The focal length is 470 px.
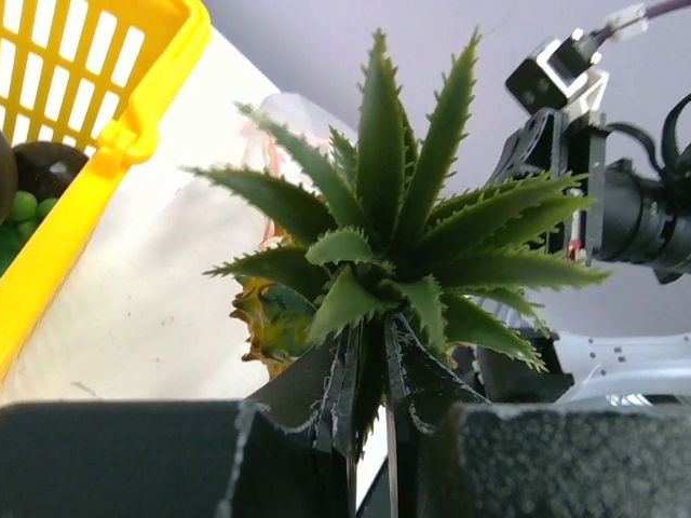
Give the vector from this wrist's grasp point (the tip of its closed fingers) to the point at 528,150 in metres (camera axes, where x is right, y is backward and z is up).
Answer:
(0.099, -0.122, 0.084)

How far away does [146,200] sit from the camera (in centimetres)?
48.3

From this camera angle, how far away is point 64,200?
0.579 ft

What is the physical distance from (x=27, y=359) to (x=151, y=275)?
0.118 m

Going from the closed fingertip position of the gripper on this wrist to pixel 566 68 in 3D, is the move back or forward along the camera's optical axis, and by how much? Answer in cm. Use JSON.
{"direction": "forward", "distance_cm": 13.7}

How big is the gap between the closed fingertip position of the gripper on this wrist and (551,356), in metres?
0.347

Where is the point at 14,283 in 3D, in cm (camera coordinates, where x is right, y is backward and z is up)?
(-10.2, -15.2, -0.8)

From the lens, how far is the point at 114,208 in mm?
459

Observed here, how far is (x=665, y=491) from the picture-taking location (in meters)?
0.028

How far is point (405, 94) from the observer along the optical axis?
0.696 metres

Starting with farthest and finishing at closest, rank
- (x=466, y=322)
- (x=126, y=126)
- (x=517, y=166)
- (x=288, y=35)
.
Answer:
(x=288, y=35) > (x=517, y=166) > (x=126, y=126) > (x=466, y=322)

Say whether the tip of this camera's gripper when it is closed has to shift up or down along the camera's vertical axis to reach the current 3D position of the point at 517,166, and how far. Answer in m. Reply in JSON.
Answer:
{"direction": "up", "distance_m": 0.075}

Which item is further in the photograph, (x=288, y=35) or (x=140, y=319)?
(x=288, y=35)

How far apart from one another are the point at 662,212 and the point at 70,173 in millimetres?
375

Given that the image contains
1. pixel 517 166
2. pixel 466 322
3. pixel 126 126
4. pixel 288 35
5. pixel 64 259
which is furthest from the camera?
pixel 288 35

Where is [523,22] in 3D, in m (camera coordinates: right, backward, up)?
(0.229, -0.585, 0.304)

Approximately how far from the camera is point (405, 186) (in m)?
0.112

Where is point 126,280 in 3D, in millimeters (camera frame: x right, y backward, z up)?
(-191, -425, -19)

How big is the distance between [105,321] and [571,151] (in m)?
0.370

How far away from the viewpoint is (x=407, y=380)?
0.087 metres

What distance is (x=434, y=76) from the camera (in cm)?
66.5

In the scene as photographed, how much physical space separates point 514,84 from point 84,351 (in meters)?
0.375

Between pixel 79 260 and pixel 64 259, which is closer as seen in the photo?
pixel 64 259

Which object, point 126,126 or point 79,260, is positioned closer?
point 126,126

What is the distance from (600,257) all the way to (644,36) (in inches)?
16.46

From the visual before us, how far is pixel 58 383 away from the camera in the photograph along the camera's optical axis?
1.156ft
